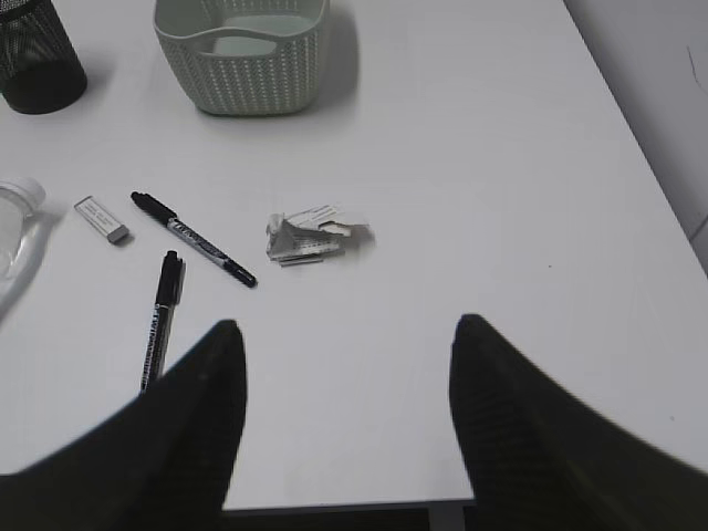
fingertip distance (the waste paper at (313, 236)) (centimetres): 29.6
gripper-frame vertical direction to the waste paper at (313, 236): down
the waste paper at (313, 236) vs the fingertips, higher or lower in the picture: higher
